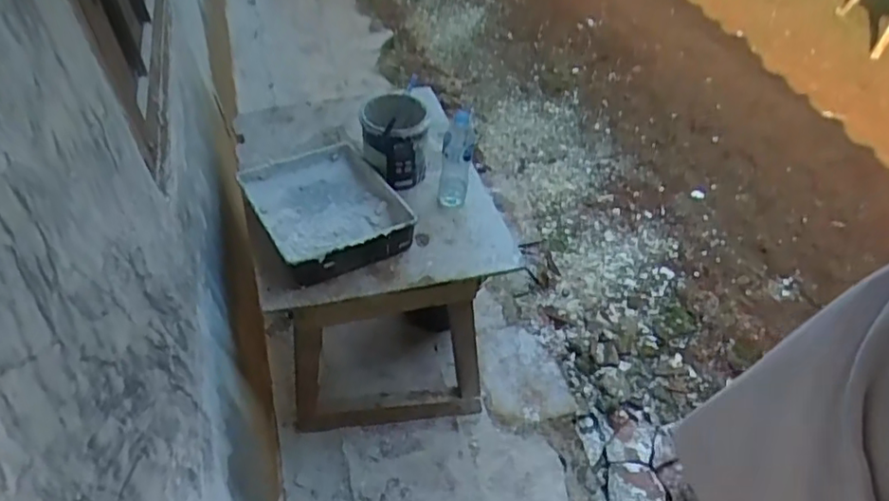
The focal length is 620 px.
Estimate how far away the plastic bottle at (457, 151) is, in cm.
134.8
